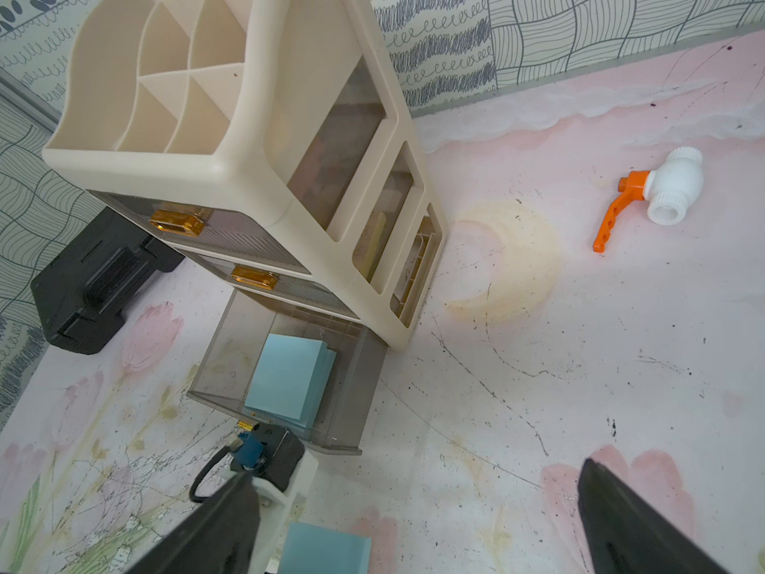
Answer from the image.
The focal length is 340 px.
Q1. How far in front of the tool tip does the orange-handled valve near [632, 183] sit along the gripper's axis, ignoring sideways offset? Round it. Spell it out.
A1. Eleven inches

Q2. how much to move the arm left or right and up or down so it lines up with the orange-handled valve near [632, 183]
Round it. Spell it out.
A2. Right nine inches / up one inch

